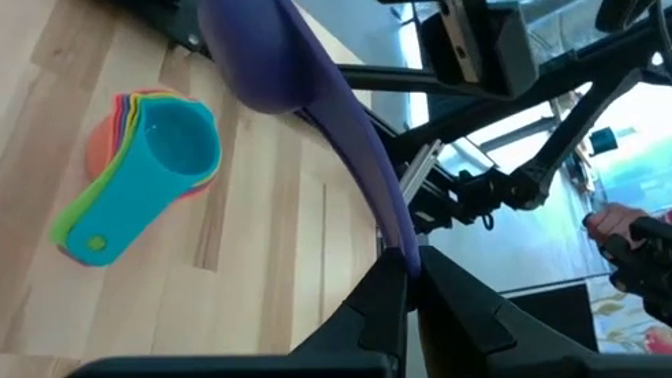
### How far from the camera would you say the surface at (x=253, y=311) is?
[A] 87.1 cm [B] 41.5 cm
[B]

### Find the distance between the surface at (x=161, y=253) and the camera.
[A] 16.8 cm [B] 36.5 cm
[B]

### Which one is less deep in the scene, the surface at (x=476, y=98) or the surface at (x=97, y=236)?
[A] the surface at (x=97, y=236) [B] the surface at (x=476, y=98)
[A]

